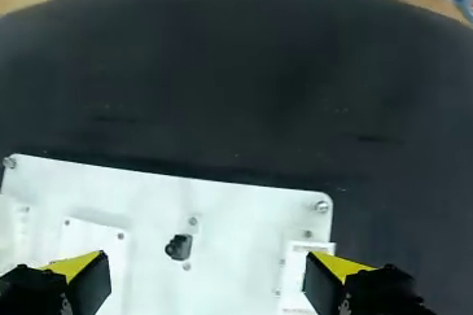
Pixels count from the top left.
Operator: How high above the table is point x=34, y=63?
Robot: about 0.0 centimeters
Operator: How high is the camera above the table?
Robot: about 19.1 centimeters
